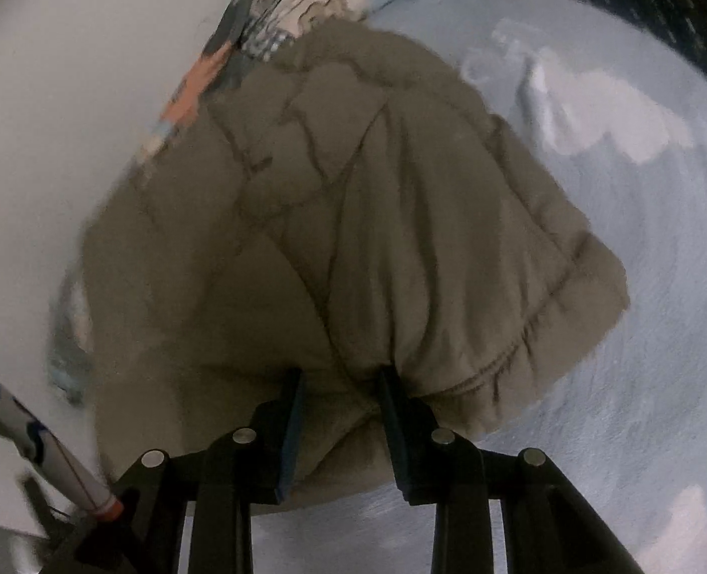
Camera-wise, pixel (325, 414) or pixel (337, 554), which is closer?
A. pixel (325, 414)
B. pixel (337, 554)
A
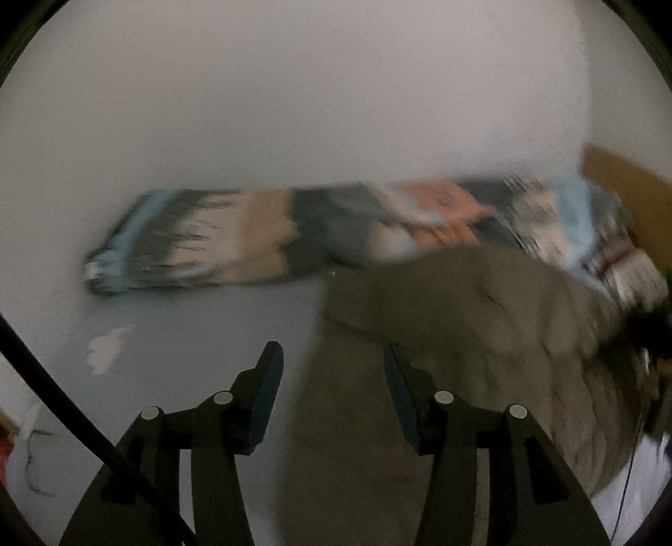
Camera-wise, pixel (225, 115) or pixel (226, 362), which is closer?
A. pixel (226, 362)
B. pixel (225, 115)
A
